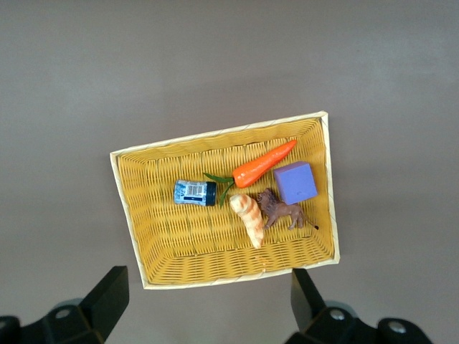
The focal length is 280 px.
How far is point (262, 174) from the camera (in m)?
0.537
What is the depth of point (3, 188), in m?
0.565
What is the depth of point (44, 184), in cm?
56.4
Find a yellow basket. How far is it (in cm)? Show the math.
Location: (144, 237)
Opposite edges: (128, 225), (332, 186)
Span in pixels = sqrt((332 - 128)^2 + (225 - 186)^2) = 208 px
True span: about 38.2 cm
Distance from the camera = focal length * true span / span in pixels = 280 * 38.2 / 208 = 51.4 cm
